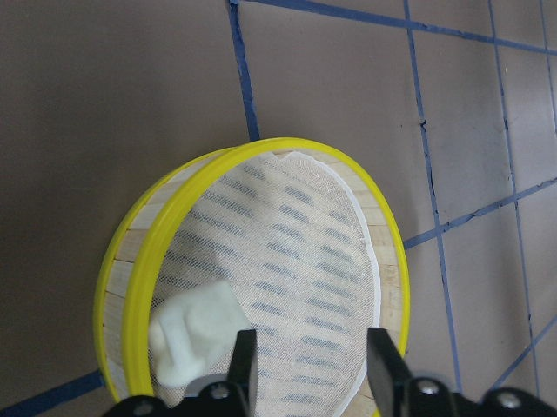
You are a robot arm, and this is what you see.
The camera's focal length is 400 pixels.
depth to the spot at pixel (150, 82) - 10 inches
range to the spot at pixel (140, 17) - 10 inches
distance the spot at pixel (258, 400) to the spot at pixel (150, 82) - 9 inches
